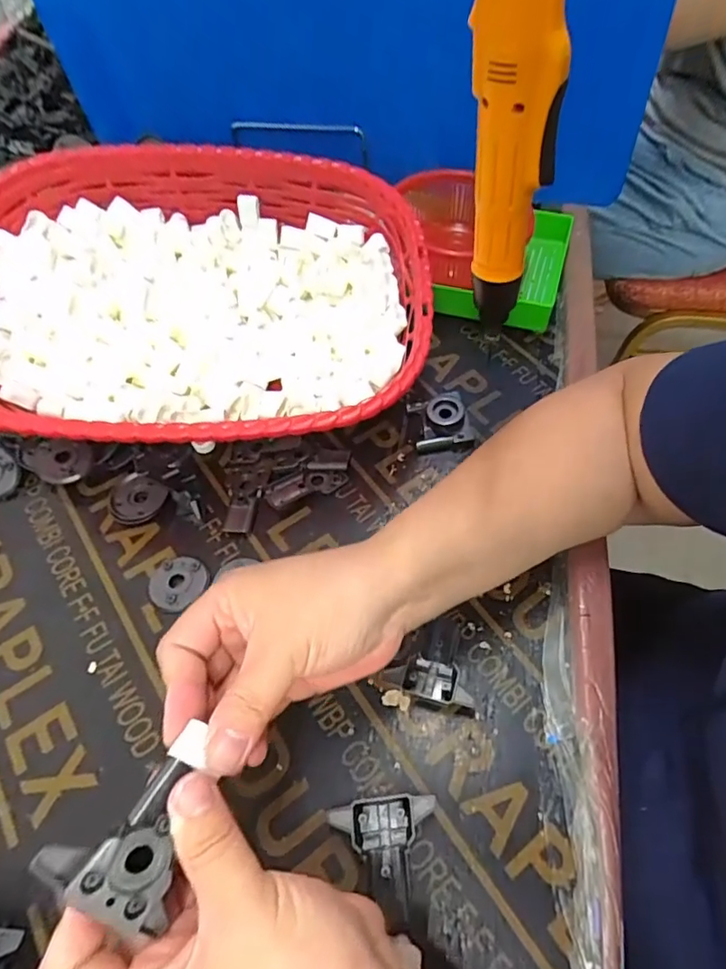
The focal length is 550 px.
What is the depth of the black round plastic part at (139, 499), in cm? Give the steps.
Edge pixels: (109, 497), (167, 497)
Physical size ~ 4.5 cm
Size in pixels = 167 - 109 = 58 px
Distance from the camera = focal length * physical size / size in pixels = 550 * 4.5 / 58 = 42.7 cm
